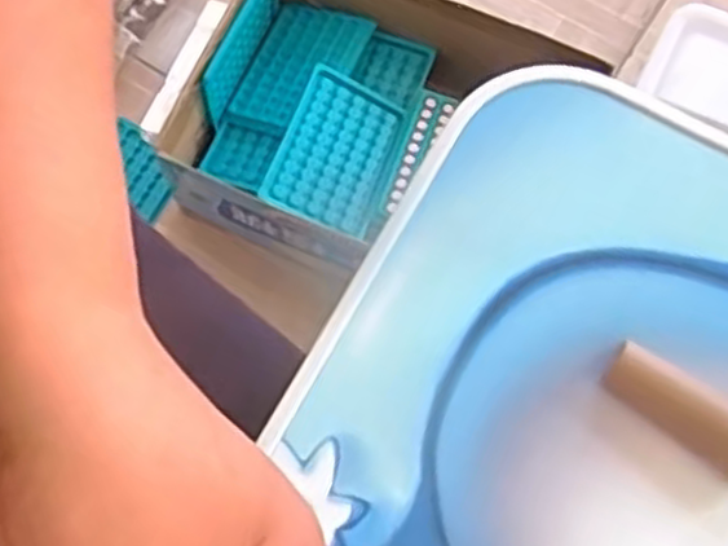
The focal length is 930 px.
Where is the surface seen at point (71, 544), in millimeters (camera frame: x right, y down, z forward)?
(-60, 56, 193)

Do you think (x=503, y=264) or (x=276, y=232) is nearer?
(x=503, y=264)

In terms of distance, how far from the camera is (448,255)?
0.981 feet

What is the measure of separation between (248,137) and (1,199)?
608 mm

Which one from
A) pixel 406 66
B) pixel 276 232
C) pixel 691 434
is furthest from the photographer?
pixel 406 66

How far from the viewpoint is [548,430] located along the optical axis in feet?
0.913

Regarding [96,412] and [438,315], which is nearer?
[96,412]

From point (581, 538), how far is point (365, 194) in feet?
1.848

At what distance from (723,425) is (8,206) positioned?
20.2 cm

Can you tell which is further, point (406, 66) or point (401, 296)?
point (406, 66)

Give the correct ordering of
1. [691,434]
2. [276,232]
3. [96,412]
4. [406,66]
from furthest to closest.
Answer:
[406,66] → [276,232] → [691,434] → [96,412]

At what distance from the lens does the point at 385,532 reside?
0.875 ft

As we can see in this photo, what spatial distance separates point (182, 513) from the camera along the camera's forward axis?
19.9 cm

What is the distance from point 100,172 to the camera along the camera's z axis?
0.748 ft

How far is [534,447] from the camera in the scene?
0.277 m

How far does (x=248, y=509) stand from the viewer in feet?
0.689

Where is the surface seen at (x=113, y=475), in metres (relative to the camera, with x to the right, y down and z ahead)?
(-0.052, 0.042, 0.194)

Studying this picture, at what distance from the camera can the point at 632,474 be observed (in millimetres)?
274

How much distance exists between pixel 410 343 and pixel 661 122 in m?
0.109

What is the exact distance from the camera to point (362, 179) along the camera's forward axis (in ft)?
2.657

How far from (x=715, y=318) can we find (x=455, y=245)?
0.082m

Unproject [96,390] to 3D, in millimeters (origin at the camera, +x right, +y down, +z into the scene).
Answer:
(-57, 25, 197)

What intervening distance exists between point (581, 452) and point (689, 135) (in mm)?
108
